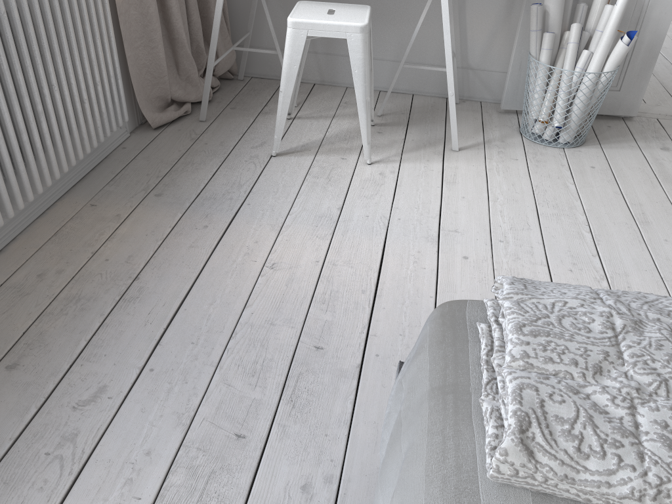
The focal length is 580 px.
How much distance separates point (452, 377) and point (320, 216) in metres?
1.32

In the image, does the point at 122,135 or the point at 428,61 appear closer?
the point at 122,135

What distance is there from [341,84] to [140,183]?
52.9 inches

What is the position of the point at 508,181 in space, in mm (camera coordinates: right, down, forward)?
(680, -269, 2288)

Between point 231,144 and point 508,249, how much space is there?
123 centimetres

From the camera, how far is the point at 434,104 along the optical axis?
9.58 ft

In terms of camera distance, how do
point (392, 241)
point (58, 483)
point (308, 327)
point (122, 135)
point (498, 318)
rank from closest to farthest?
point (498, 318) < point (58, 483) < point (308, 327) < point (392, 241) < point (122, 135)

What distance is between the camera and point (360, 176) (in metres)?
2.27

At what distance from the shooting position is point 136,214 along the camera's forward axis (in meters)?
1.97

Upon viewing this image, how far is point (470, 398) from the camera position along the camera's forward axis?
71cm

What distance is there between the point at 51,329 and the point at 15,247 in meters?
0.43

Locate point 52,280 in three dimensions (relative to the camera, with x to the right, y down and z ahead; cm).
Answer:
(-81, 9, 167)

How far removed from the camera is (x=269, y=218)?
78.3 inches

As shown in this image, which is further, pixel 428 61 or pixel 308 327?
pixel 428 61

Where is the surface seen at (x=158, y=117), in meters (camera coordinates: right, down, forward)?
(-0.76, -0.57, 2.50)

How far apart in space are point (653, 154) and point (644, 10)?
0.64 metres

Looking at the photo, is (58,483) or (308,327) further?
(308,327)

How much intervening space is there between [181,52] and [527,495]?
2350 millimetres

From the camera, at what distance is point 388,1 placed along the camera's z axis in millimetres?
2806

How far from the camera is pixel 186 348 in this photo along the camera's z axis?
1.48 meters

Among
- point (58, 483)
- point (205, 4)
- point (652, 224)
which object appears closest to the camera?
point (58, 483)

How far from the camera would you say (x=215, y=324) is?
1.55 metres

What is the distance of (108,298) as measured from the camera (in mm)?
1617
